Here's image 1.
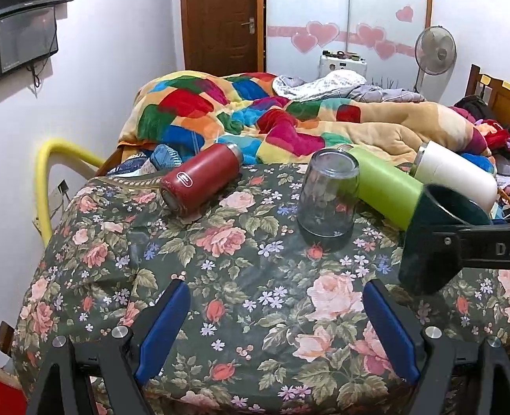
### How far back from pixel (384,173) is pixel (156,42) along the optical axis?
1537 mm

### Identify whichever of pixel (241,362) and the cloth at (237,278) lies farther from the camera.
the cloth at (237,278)

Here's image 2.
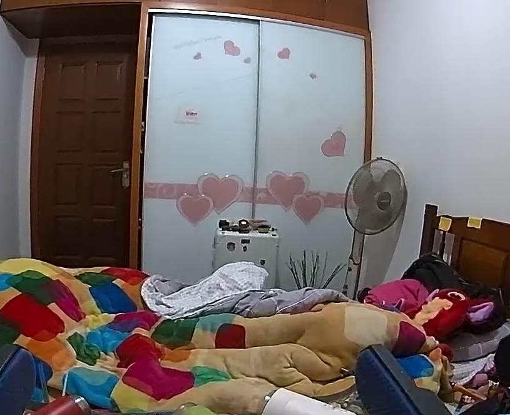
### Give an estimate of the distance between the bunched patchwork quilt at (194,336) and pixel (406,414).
960 mm

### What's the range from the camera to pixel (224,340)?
977 mm

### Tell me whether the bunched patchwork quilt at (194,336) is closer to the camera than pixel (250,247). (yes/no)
yes

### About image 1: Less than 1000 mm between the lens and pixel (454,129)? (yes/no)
yes

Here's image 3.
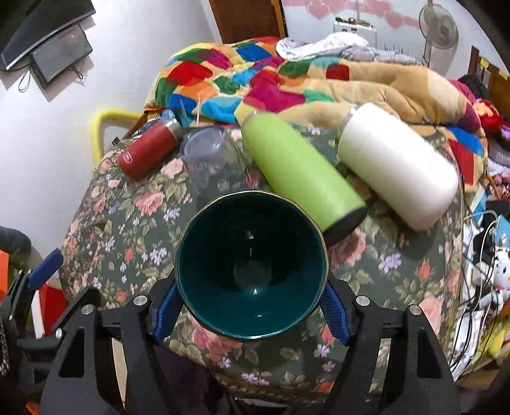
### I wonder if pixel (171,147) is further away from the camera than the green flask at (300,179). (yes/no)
yes

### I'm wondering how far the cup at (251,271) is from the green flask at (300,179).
88 mm

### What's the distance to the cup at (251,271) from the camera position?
146 mm

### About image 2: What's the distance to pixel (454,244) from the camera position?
1601 mm

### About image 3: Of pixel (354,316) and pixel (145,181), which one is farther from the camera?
pixel (145,181)

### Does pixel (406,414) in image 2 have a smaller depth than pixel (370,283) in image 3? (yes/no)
yes

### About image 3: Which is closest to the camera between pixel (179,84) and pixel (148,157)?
pixel (148,157)

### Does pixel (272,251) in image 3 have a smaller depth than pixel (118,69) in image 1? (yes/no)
yes

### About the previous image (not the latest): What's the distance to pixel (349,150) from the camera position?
2530 mm

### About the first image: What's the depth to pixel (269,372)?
169 mm

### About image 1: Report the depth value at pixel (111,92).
1338 mm

